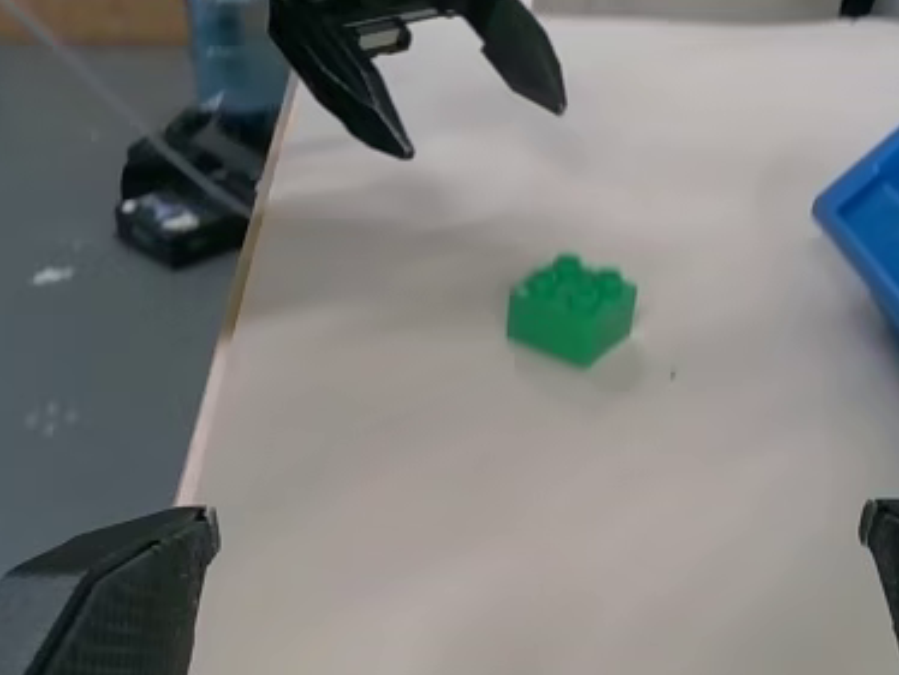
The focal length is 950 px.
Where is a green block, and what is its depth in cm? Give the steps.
Location: (570, 311)
Opposite edges: (513, 292), (630, 328)
Size in pixels = sqrt((630 - 513)**2 + (328 - 292)**2) = 122 px
Real size ~ 4.2 cm
Distance = focal length * real size / size in pixels = 950 * 4.2 / 122 = 32.7 cm
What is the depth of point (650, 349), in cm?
32.1
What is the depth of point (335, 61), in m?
0.35
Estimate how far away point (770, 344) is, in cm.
32.7
